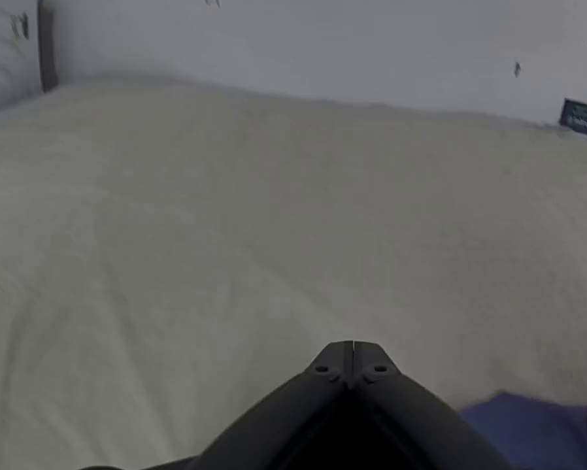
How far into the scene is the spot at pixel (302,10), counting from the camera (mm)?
944 mm
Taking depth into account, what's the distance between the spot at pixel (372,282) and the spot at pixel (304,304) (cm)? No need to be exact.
8 cm
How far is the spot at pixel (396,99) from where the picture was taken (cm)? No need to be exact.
106 cm
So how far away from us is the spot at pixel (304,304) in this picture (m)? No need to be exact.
0.36 m
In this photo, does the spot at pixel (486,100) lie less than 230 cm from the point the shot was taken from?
yes
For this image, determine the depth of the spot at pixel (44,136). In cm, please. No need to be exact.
62 cm
